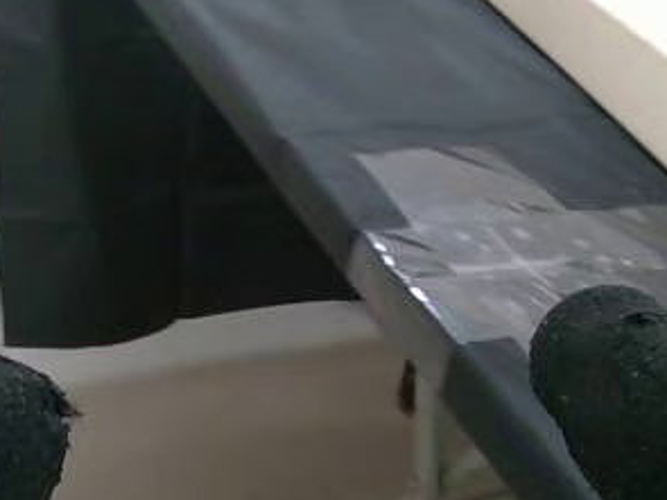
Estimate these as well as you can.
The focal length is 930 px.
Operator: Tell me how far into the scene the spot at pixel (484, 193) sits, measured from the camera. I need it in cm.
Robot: I'd estimate 33.8 cm.
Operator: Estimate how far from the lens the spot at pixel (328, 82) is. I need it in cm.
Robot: It's roughly 40.7 cm from the lens.
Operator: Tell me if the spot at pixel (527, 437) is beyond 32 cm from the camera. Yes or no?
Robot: no
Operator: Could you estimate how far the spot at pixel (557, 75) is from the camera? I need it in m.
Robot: The spot at pixel (557, 75) sits about 0.453 m away.
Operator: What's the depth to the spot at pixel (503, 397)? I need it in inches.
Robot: Somewhere near 9.6 in.
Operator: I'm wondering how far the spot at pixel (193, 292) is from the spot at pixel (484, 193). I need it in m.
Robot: Just about 0.626 m.
